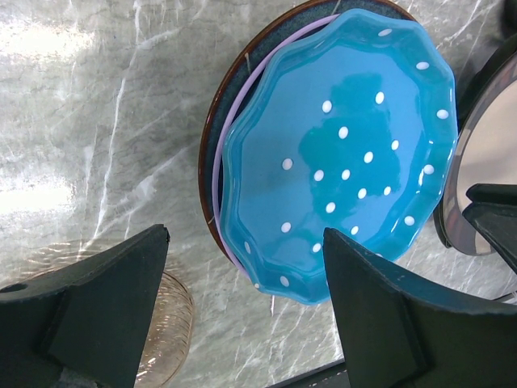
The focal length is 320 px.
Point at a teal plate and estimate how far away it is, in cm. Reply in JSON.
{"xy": [342, 141], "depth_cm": 21.4}
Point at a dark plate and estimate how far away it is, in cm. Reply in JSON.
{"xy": [311, 11], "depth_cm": 17.4}
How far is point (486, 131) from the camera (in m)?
0.295
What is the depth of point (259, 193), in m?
0.199
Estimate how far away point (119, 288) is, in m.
0.099
